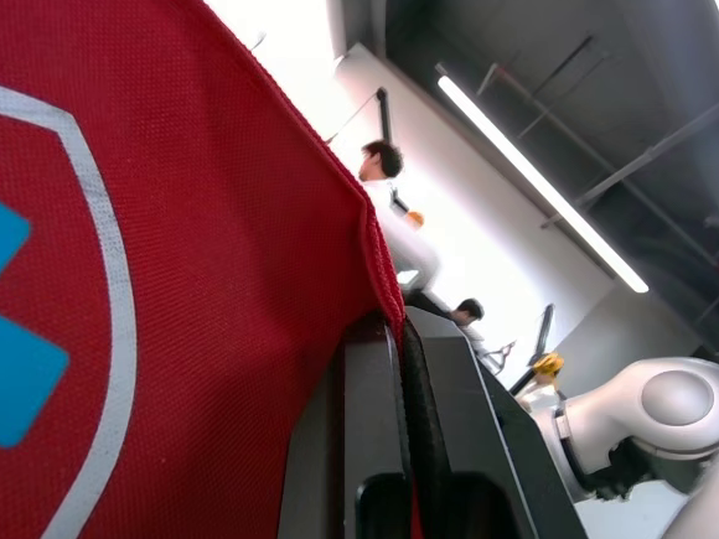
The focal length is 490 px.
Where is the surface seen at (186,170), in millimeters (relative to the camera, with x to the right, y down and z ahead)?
(-35, -20, 99)

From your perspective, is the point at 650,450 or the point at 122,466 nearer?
the point at 122,466

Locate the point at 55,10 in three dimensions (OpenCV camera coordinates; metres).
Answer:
(-0.058, -0.050, 0.091)

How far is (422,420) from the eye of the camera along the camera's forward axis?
70mm

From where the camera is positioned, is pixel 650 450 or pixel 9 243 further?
pixel 650 450

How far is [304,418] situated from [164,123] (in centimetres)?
6.6

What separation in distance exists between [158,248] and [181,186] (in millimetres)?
14

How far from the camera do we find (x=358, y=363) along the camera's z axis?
7.2 cm

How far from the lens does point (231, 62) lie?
0.10 m

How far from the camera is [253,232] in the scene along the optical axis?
10.3cm

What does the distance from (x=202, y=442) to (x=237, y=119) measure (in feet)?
0.21

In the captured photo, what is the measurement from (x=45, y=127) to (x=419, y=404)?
0.267 ft

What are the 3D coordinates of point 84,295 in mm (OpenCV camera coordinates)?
(-49, 5, 84)

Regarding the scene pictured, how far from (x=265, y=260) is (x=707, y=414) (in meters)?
0.31

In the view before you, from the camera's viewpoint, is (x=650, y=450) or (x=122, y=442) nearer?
(x=122, y=442)

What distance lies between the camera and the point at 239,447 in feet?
0.32

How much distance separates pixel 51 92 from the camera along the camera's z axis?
87mm

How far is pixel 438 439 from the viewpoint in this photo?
65 mm

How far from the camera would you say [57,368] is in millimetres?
80

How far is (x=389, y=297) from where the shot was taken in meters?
0.09

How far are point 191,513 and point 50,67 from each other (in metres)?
0.09
